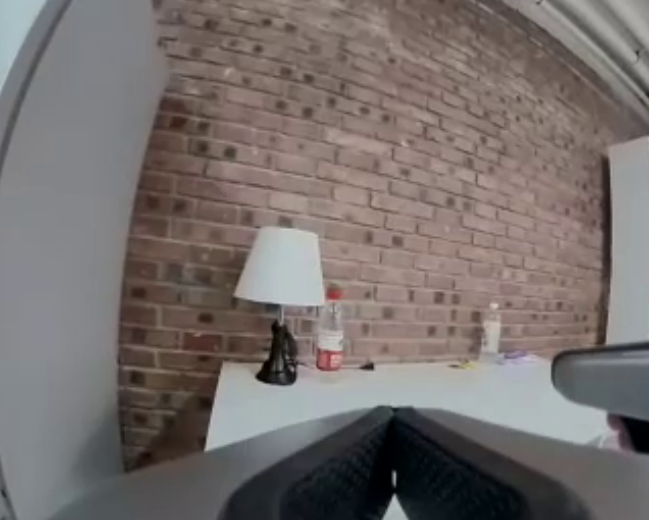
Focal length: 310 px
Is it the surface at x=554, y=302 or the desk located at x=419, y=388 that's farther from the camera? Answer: Between the surface at x=554, y=302 and the desk located at x=419, y=388, the one lying at greater depth is the surface at x=554, y=302.
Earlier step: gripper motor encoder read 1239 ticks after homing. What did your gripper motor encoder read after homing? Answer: It read 1239 ticks after homing.
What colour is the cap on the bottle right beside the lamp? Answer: The cap is red.
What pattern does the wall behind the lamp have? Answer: Rows of bricks
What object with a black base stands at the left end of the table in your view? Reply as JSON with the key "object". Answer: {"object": "lamp"}
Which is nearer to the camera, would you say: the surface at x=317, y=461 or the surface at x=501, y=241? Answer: For the surface at x=317, y=461 versus the surface at x=501, y=241, closer to the camera is the surface at x=317, y=461.
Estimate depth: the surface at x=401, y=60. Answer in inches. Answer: The distance between the lens and the surface at x=401, y=60 is 39.0 inches.
